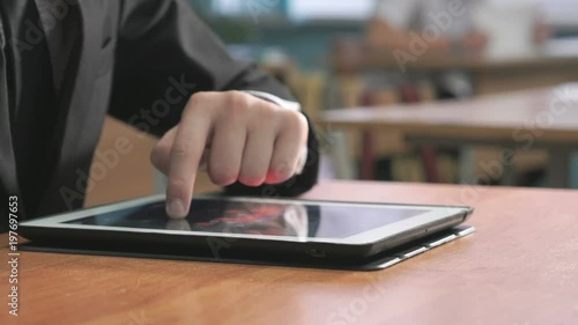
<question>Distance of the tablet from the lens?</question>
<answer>1.10 meters</answer>
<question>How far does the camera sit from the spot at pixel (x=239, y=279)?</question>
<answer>0.99 meters</answer>
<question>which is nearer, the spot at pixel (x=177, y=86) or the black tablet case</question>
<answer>the black tablet case</answer>
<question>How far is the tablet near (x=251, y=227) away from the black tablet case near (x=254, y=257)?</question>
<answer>0.06 meters</answer>
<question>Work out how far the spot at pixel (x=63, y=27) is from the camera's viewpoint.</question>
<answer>1.34 meters</answer>
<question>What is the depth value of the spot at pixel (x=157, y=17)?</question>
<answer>1.52 meters</answer>
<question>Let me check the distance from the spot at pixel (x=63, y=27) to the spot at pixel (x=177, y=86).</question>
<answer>0.22 meters</answer>
